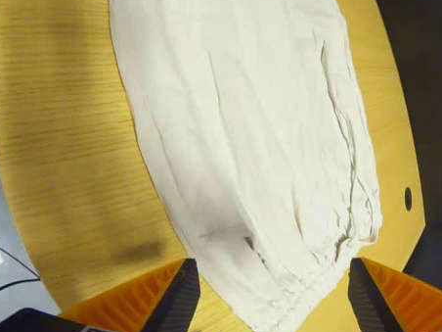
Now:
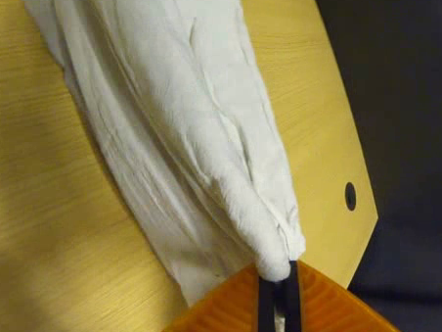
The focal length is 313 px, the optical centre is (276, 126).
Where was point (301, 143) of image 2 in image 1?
[379, 145]
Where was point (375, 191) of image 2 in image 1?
[424, 196]
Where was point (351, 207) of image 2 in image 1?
[408, 208]
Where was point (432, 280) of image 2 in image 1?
out of view
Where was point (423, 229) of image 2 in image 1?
out of view
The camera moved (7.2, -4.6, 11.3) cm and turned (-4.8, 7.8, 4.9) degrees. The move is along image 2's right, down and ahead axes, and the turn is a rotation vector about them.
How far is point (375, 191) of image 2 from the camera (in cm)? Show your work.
Same point in image 1: (424, 196)
Lens distortion: too large to triangulate
Estimated depth ≈ 68.0 cm
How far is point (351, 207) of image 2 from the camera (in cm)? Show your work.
Same point in image 1: (408, 208)
Lens distortion: too large to triangulate
Estimated depth ≈ 55.7 cm
